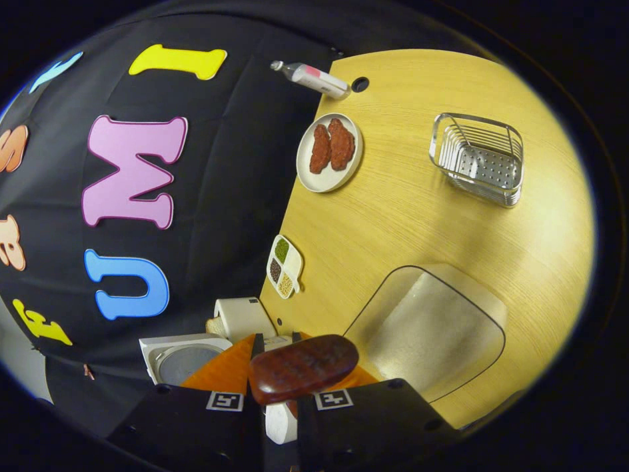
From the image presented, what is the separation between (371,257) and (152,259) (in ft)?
2.041

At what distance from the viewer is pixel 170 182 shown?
0.478 m

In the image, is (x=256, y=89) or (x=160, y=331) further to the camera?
(x=160, y=331)

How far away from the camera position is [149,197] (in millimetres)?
460

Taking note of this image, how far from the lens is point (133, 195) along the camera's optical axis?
428mm

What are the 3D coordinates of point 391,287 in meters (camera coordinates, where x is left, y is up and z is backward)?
(-0.085, -0.061, -0.217)

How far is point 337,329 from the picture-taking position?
0.404 metres

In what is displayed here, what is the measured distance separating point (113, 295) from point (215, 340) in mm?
472

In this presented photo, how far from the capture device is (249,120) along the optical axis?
52.6cm

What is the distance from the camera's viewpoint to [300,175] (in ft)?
1.633

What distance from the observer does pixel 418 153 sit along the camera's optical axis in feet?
0.917

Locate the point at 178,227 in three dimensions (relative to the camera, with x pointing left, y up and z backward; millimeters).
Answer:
(396, 30, -542)

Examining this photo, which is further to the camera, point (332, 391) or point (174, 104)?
point (174, 104)

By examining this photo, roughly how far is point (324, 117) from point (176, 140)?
39.7 cm

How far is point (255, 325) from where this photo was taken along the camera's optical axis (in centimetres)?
56.9

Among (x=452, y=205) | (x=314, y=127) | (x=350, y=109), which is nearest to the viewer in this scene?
(x=452, y=205)

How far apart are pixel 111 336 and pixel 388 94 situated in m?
1.182

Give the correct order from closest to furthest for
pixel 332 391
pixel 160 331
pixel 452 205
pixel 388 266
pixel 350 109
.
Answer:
pixel 332 391 < pixel 452 205 < pixel 388 266 < pixel 350 109 < pixel 160 331

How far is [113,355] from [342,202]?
3.443 ft

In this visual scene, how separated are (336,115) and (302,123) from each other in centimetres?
27.4

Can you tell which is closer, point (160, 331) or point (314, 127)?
point (314, 127)

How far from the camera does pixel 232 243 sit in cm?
65.5

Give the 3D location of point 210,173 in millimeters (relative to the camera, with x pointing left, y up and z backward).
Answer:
(286, 207, -533)
